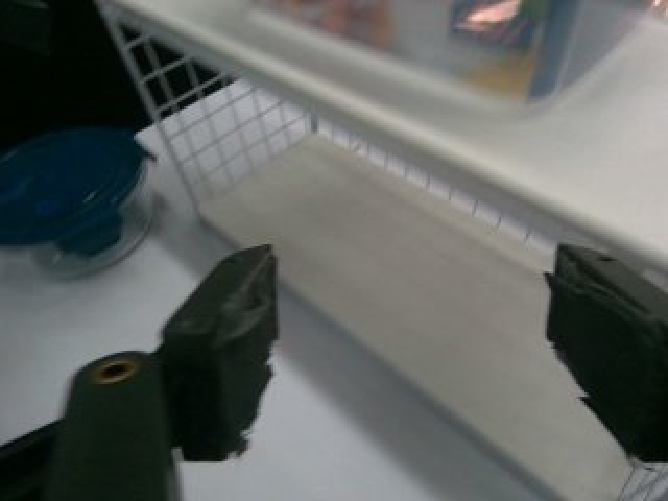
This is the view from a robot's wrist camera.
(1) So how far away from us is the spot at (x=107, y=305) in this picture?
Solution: 0.390 m.
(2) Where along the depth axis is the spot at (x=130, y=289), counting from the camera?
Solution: 0.399 m.
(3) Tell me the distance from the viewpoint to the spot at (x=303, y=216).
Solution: 0.409 m.
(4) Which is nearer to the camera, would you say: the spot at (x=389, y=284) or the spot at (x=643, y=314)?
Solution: The spot at (x=643, y=314).
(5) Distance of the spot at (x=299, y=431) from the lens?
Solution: 0.302 m.
